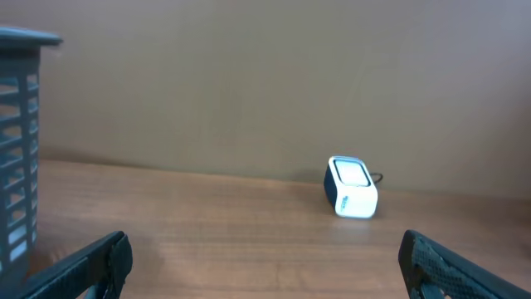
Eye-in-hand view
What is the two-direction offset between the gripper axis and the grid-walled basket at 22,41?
left by 214mm, then up by 54mm
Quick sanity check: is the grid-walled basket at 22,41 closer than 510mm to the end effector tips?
yes
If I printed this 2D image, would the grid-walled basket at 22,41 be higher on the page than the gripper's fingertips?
yes
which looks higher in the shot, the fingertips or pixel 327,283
the fingertips
